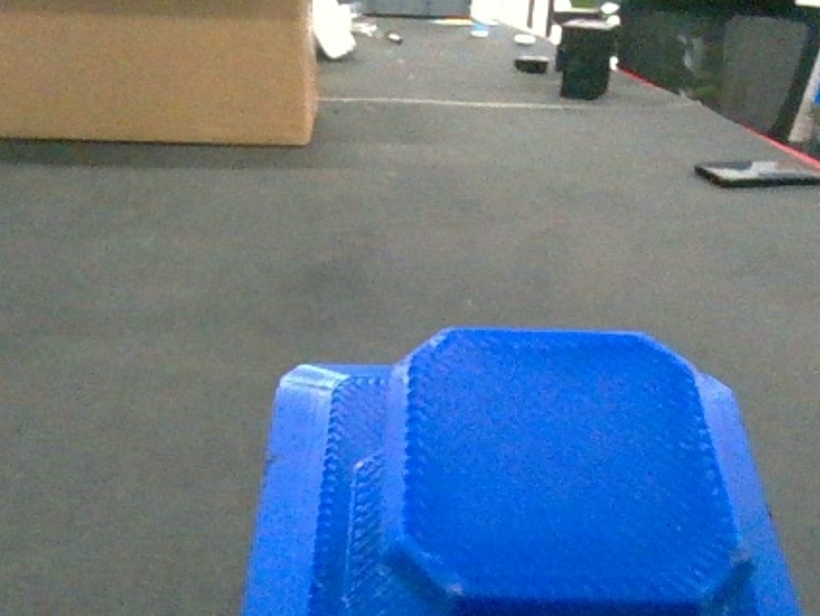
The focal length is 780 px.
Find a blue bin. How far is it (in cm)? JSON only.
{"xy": [556, 504], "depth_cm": 6.2}
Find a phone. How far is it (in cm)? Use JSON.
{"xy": [736, 174], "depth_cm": 106.5}
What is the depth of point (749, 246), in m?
0.861
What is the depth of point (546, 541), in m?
0.060
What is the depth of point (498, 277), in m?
0.750
